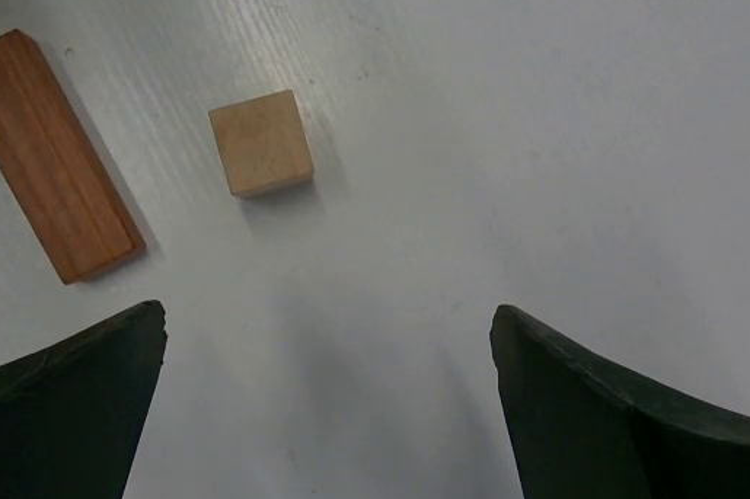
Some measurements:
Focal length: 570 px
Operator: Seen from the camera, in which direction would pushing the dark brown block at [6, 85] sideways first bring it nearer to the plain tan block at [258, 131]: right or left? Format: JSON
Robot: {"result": "right"}
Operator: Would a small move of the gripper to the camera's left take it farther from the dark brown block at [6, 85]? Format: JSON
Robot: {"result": "no"}
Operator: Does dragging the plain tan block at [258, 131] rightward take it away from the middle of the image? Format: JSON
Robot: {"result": "no"}
